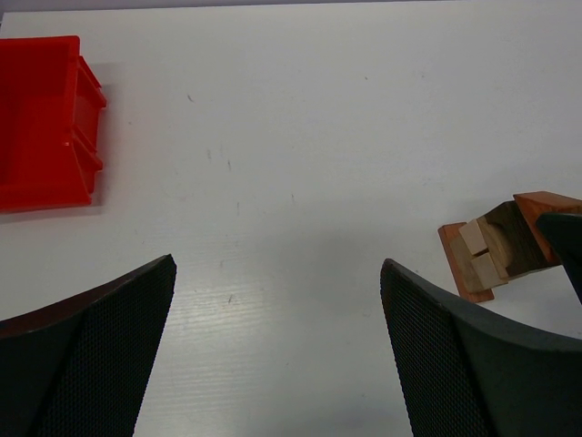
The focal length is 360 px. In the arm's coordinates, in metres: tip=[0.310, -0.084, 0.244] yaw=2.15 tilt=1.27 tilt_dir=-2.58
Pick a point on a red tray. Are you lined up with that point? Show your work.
Red tray: pixel (51, 97)
Spot straight below the gripper: (272, 325)
Gap right in the image ≈ -0.287 m
Gap up in the image ≈ 0.268 m
Image right, in the arm's axes = (cos(yaw), sin(yaw)) = (cos(2.15), sin(2.15)) = (-0.547, 0.837)
Image up, in the arm's axes = (-sin(yaw), cos(yaw)) = (-0.837, -0.547)
Move = gap right * image right + gap up * image up = -0.287 * (-0.547, 0.837) + 0.268 * (-0.837, -0.547) = (-0.067, -0.387) m
Target = tip + move = (0.310, -0.084) + (-0.067, -0.387) = (0.243, -0.471) m
Length of the move = sqrt((-0.067)^2 + (-0.387)^2) = 0.393 m
Lined up (within 0.02 m)? 0.393 >= 0.02, so no
